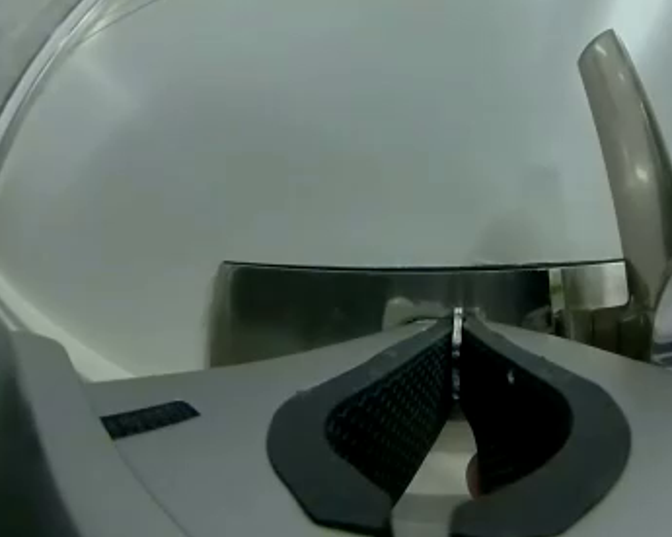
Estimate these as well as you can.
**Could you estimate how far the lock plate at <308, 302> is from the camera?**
161 millimeters

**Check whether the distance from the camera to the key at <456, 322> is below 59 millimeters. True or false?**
false

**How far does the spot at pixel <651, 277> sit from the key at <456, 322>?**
68 millimeters

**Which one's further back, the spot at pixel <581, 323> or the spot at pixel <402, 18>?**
the spot at pixel <402, 18>

